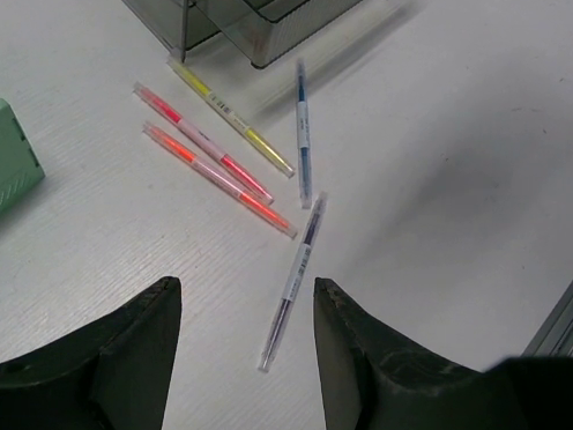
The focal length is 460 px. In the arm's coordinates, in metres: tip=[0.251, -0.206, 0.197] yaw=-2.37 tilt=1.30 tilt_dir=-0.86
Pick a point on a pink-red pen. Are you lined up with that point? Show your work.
Pink-red pen: pixel (148, 96)
Going straight down, the gripper lands at: (199, 364)
Gap right in the picture ≈ -0.057 m
Gap up in the picture ≈ 0.218 m
Picture right, in the arm's axes = (cos(yaw), sin(yaw)) = (cos(-2.37), sin(-2.37)) = (-0.717, -0.697)
Picture up, in the arm's axes = (-sin(yaw), cos(yaw)) = (0.697, -0.717)
Move = gap right × picture right + gap up × picture up = -0.057 × (-0.717, -0.697) + 0.218 × (0.697, -0.717) = (0.193, -0.117) m
New position = tip + move = (0.251, -0.206) + (0.193, -0.117) = (0.444, -0.323) m
Distance to move = √(0.193² + (-0.117)²) = 0.226 m
Lined up (within 0.02 m)? 0.226 ≥ 0.02, so no
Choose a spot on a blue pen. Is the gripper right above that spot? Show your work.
Blue pen: pixel (302, 110)
Going straight down, the gripper lands at: (199, 364)
Gap right in the picture ≈ 0.079 m
Gap up in the picture ≈ 0.223 m
Picture right, in the arm's axes = (cos(yaw), sin(yaw)) = (cos(-2.37), sin(-2.37)) = (-0.717, -0.697)
Picture up, in the arm's axes = (-sin(yaw), cos(yaw)) = (0.697, -0.717)
Move = gap right × picture right + gap up × picture up = 0.079 × (-0.717, -0.697) + 0.223 × (0.697, -0.717) = (0.099, -0.215) m
New position = tip + move = (0.251, -0.206) + (0.099, -0.215) = (0.350, -0.421) m
Distance to move = √(0.099² + (-0.215)²) = 0.237 m
Lined up (within 0.02 m)? 0.237 ≥ 0.02, so no
